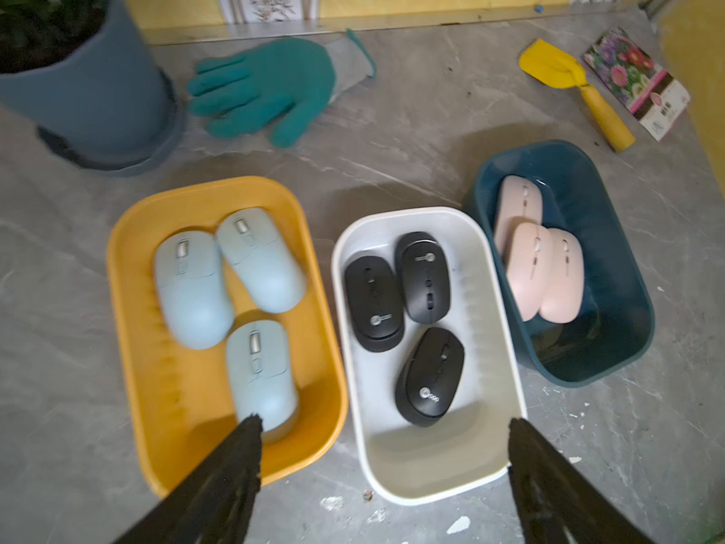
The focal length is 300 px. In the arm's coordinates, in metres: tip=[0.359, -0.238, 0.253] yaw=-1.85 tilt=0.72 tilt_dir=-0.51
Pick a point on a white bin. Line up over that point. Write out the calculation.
White bin: pixel (420, 465)
Going straight down, the gripper lands at: (339, 373)
Offset right in the image ~ 0.087 m
Offset up in the image ~ -0.090 m
Image right, in the arm's axes = (cos(yaw), sin(yaw)) = (cos(-1.85), sin(-1.85)) = (-0.276, -0.961)
Image up, in the arm's axes = (-sin(yaw), cos(yaw)) = (0.961, -0.276)
Move = offset right * image right + offset up * image up = 0.087 * (-0.276, -0.961) + (-0.090) * (0.961, -0.276) = (-0.111, -0.059) m
Target = tip + move = (0.359, -0.238) + (-0.111, -0.059) = (0.248, -0.297) m
Length of the move = sqrt((-0.111)**2 + (-0.059)**2) = 0.126 m
Lined up to begin with (within 0.02 m)? 0.126 >= 0.02, so no
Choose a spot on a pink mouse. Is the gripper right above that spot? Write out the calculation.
Pink mouse: pixel (563, 297)
Going straight down, the gripper lands at: (339, 373)
Offset right in the image ~ 0.268 m
Offset up in the image ~ 0.073 m
Image right, in the arm's axes = (cos(yaw), sin(yaw)) = (cos(-1.85), sin(-1.85)) = (-0.276, -0.961)
Image up, in the arm's axes = (-sin(yaw), cos(yaw)) = (0.961, -0.276)
Move = offset right * image right + offset up * image up = 0.268 * (-0.276, -0.961) + 0.073 * (0.961, -0.276) = (-0.004, -0.278) m
Target = tip + move = (0.359, -0.238) + (-0.004, -0.278) = (0.355, -0.516) m
Length of the move = sqrt((-0.004)**2 + (-0.278)**2) = 0.278 m
Lined up (within 0.02 m)? 0.278 >= 0.02, so no
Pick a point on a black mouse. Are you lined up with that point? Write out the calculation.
Black mouse: pixel (429, 376)
Going straight down, the gripper lands at: (339, 373)
Offset right in the image ~ 0.096 m
Offset up in the image ~ -0.009 m
Image right, in the arm's axes = (cos(yaw), sin(yaw)) = (cos(-1.85), sin(-1.85)) = (-0.276, -0.961)
Image up, in the arm's axes = (-sin(yaw), cos(yaw)) = (0.961, -0.276)
Move = offset right * image right + offset up * image up = 0.096 * (-0.276, -0.961) + (-0.009) * (0.961, -0.276) = (-0.035, -0.090) m
Target = tip + move = (0.359, -0.238) + (-0.035, -0.090) = (0.324, -0.328) m
Length of the move = sqrt((-0.035)**2 + (-0.090)**2) = 0.097 m
Lined up (within 0.02 m)? 0.097 >= 0.02, so no
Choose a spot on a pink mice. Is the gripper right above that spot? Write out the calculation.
Pink mice: pixel (520, 199)
Going straight down, the gripper lands at: (339, 373)
Offset right in the image ~ 0.222 m
Offset up in the image ~ 0.186 m
Image right, in the arm's axes = (cos(yaw), sin(yaw)) = (cos(-1.85), sin(-1.85)) = (-0.276, -0.961)
Image up, in the arm's axes = (-sin(yaw), cos(yaw)) = (0.961, -0.276)
Move = offset right * image right + offset up * image up = 0.222 * (-0.276, -0.961) + 0.186 * (0.961, -0.276) = (0.117, -0.265) m
Target = tip + move = (0.359, -0.238) + (0.117, -0.265) = (0.476, -0.503) m
Length of the move = sqrt(0.117**2 + (-0.265)**2) = 0.290 m
Lined up (within 0.02 m)? 0.290 >= 0.02, so no
